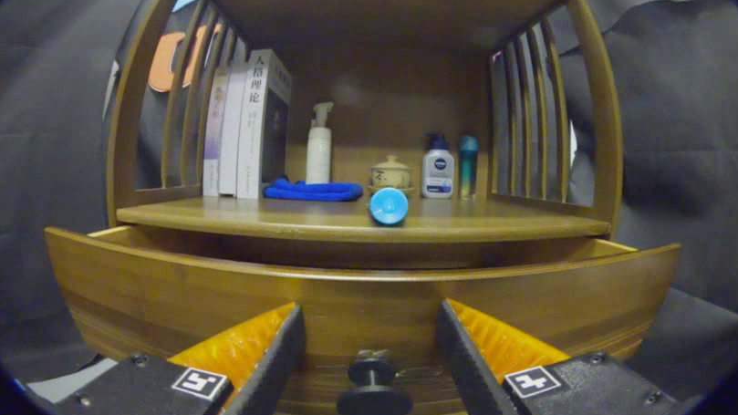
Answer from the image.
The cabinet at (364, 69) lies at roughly 54.8 cm from the camera.
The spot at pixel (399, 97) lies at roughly 56.0 cm from the camera.
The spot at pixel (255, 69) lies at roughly 38.7 cm from the camera.
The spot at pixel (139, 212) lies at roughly 22.6 cm from the camera.
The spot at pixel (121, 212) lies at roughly 21.7 cm from the camera.
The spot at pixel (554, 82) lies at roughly 32.8 cm from the camera.
